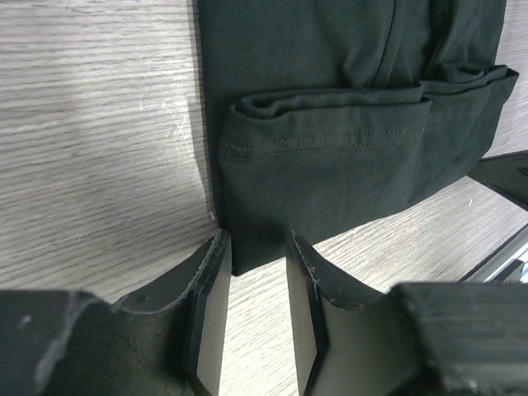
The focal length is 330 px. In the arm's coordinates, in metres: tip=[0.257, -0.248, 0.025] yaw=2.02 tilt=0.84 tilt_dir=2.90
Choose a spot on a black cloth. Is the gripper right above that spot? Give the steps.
Black cloth: pixel (349, 107)
Spot straight below the gripper: (251, 236)
Offset right in the picture ≈ 0.051 m
Offset up in the picture ≈ 0.059 m
Picture right, in the arm's axes = (cos(yaw), sin(yaw)) = (cos(2.02), sin(2.02)) = (-0.434, 0.901)
Picture up, in the arm's axes = (-sin(yaw), cos(yaw)) = (-0.901, -0.434)
Move = offset right · picture right + offset up · picture up = 0.051 · (-0.434, 0.901) + 0.059 · (-0.901, -0.434) = (-0.075, 0.020) m
Target = tip + move = (0.257, -0.248) + (-0.075, 0.020) = (0.182, -0.228) m
Length of the move = √((-0.075)² + 0.020²) = 0.078 m
Lined up (within 0.02 m)? 0.078 ≥ 0.02, so no
